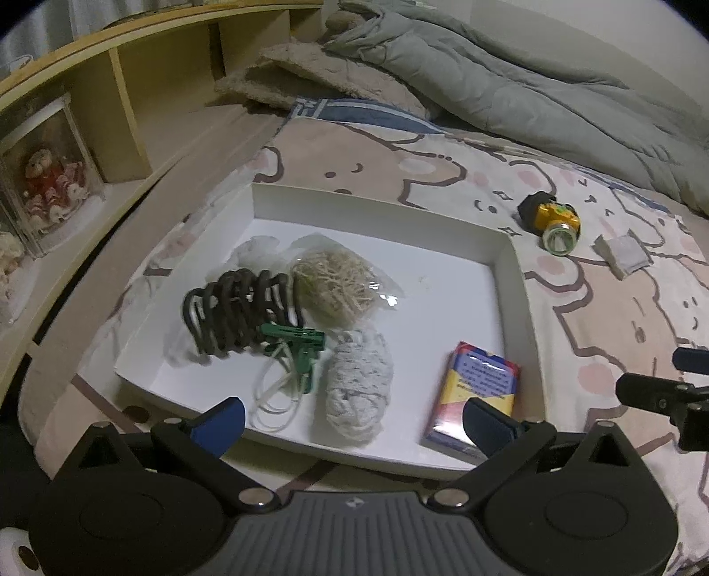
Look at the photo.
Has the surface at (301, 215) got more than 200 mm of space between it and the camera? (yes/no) Yes
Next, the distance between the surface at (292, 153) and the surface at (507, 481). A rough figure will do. 541 mm
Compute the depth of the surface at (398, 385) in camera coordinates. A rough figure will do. 265 mm
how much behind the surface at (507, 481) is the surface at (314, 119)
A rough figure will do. 504 mm
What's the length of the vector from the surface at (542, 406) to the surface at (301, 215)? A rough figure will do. 324 mm
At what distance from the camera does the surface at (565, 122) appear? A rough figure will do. 596 mm
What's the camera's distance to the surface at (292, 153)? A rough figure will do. 484 mm
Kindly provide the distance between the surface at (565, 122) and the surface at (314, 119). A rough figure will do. 627 mm
